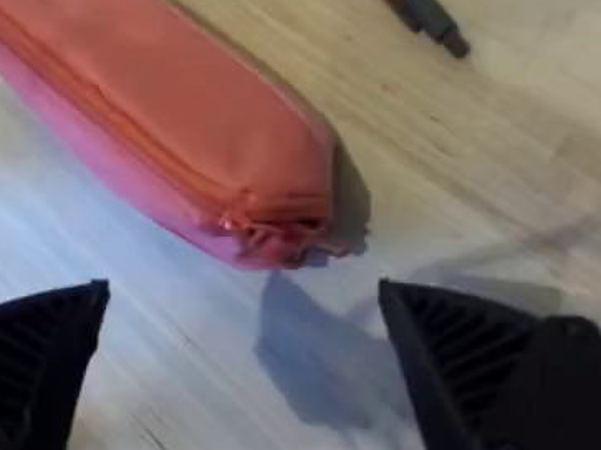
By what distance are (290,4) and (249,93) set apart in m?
0.06

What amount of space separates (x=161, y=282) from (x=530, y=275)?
18.1 cm

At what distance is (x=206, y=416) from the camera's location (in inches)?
12.29

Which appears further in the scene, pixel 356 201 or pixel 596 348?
pixel 356 201

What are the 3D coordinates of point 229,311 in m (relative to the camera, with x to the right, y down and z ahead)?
(-0.036, 0.044, 0.304)

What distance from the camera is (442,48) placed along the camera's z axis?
0.26 meters

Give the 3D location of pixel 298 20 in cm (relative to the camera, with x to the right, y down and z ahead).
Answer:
(-0.1, -9.4, 28.2)

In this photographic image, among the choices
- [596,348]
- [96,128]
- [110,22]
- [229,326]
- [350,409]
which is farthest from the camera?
[229,326]

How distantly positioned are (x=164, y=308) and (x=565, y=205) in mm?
197

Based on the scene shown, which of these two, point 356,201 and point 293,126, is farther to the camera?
point 356,201

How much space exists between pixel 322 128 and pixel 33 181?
0.650ft

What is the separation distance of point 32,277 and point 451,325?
11.40 inches

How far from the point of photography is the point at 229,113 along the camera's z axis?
236 millimetres

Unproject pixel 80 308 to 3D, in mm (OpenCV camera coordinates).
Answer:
(-60, 23, 160)

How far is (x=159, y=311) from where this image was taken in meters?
0.32

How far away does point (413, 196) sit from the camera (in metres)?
0.26

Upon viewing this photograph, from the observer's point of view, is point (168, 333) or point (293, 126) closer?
point (293, 126)

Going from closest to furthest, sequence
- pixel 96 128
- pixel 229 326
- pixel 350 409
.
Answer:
pixel 96 128 → pixel 350 409 → pixel 229 326

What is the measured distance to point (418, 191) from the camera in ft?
0.86

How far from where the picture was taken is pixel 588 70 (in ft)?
0.77

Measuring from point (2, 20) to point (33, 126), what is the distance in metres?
0.13

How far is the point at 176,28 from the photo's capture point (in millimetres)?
262

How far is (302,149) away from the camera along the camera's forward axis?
23.7 cm
